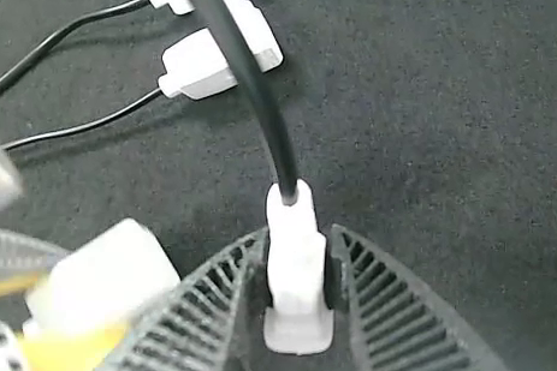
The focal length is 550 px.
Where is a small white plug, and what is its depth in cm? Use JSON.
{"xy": [300, 319], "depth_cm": 12.7}
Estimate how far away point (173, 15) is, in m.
0.286
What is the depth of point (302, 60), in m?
0.261
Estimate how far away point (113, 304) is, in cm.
20.3
